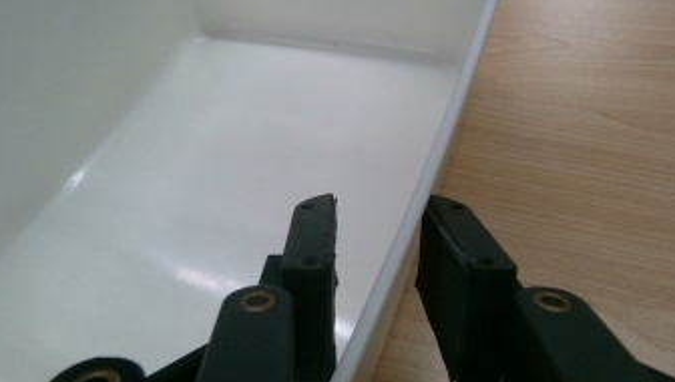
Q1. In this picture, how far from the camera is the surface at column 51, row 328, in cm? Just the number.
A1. 18.0

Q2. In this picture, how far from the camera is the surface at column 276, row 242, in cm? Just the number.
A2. 19.0

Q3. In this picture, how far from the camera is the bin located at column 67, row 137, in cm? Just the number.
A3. 22.2

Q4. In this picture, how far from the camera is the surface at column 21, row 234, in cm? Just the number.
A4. 20.8

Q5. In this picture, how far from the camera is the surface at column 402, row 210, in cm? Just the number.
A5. 19.1

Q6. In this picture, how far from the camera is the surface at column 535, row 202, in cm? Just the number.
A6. 18.5

